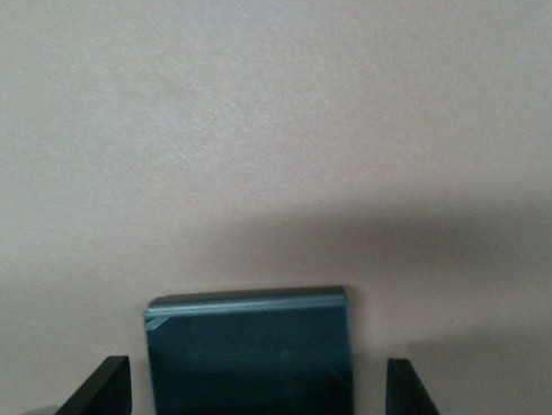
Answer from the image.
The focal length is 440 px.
What distance is there between point x=335, y=411 and the phone at x=252, y=383?
A. 1.4cm
B. 14.5cm
C. 6.6cm
D. 3.0cm
D
The phone at x=252, y=383 is how far from the camera?
A. 7.5cm
B. 15.3cm
B
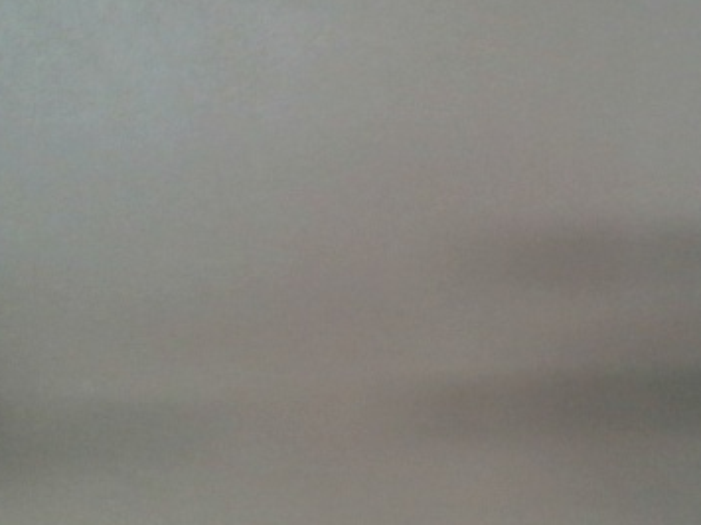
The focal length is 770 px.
What distance is there between point x=490, y=336 and point x=386, y=368?
A. 16.8cm
B. 10.0cm
C. 6.0cm
C
Point x=654, y=316 is how far from the camera?
A. 19.8cm
B. 159.5cm
C. 79.6cm
D. 39.7cm
D
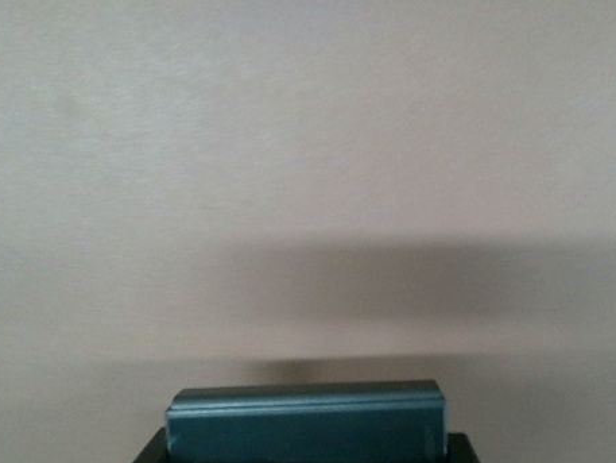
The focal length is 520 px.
What distance is there between point x=387, y=149 and the black phone at x=306, y=455?
A. 6.6cm
B. 11.0cm
B
Point x=387, y=149 is how far from the camera?
A. 10.5cm
B. 19.2cm
B
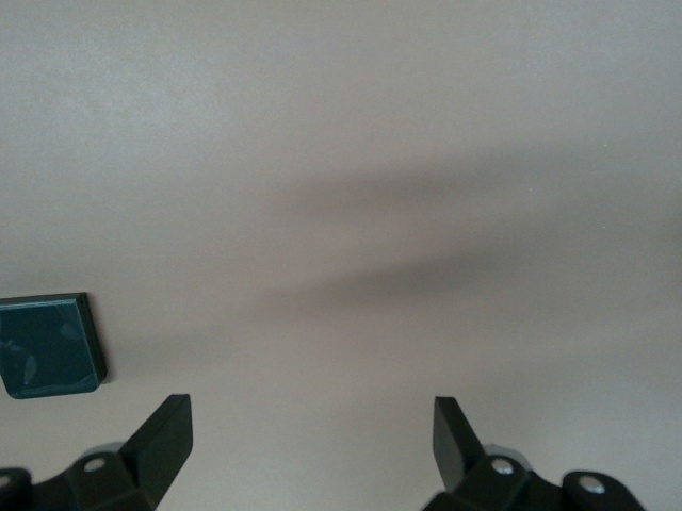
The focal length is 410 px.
What distance is there between the phone at x=47, y=345 and point x=246, y=308?
A. 15.7cm
B. 23.9cm
A
The phone at x=47, y=345 is how far from the camera?
A. 32.2cm
B. 15.9cm
C. 7.8cm
D. 3.8cm
A
